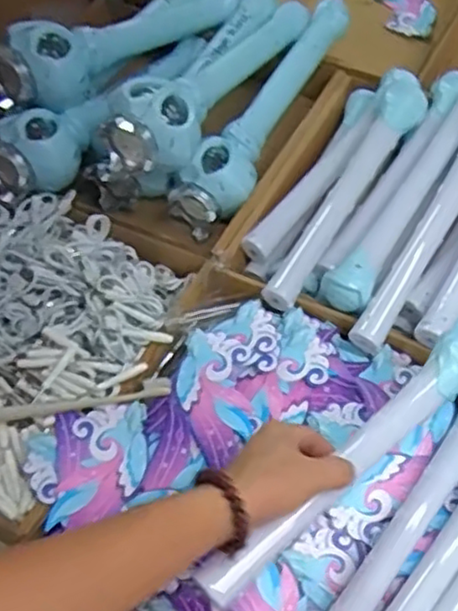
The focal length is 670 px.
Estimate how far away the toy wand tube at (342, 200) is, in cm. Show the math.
Opposite edges: (417, 82), (268, 305)
True size ≈ 29.3 cm
Size in pixels = √((417 − 268)² + (305 − 82)²) = 268 px
Depth = focal length × true size / size in pixels = 670 × 29.3 / 268 = 73.2 cm
